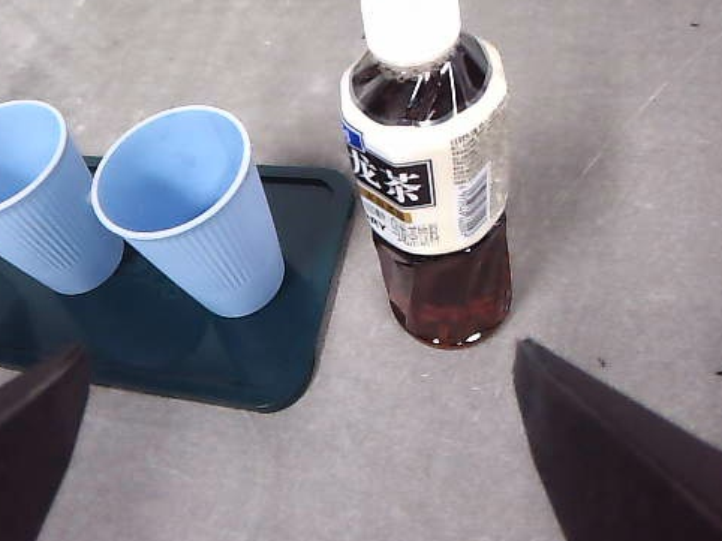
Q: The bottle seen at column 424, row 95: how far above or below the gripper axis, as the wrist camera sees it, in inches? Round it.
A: Up: 1 inch
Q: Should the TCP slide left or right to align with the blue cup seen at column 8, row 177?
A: Left
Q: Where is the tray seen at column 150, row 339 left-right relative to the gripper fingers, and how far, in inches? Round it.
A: Left: 4 inches
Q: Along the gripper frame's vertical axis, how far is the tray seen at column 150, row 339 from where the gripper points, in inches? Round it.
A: Down: 6 inches
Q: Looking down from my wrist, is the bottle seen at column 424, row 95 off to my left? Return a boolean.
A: False
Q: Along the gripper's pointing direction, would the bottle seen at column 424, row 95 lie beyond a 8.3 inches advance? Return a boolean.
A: False
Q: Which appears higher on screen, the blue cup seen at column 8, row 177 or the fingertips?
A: The blue cup seen at column 8, row 177
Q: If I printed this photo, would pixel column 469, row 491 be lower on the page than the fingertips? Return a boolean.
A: True
